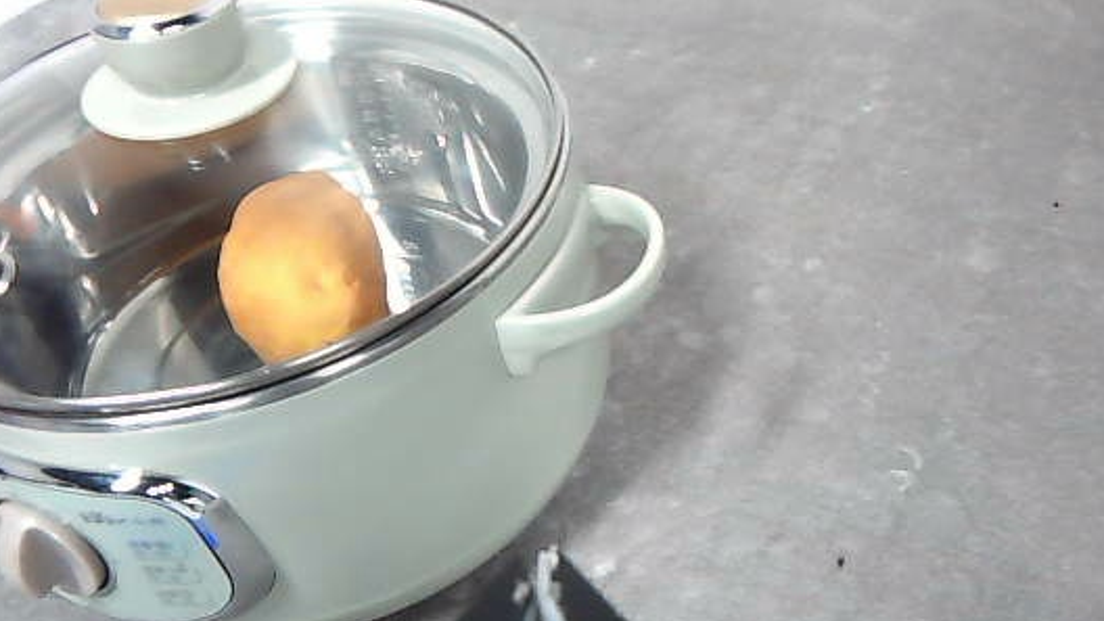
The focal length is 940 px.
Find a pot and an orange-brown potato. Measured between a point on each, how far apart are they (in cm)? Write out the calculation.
Pot: pixel (379, 461), depth ≈ 28.0 cm
Orange-brown potato: pixel (302, 268), depth ≈ 34.4 cm
Difference across the image ≈ 7.7 cm
Depth difference = 34.4 − 28.0 = 6.4 cm
Total distance = √(difference across the image² + depth difference²) = √(7.7² + 6.4²) = 10.0 cm
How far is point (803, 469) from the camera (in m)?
0.377
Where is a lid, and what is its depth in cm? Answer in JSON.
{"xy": [168, 191], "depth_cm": 40.3}
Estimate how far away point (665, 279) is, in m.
0.465
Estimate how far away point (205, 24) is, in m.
0.283
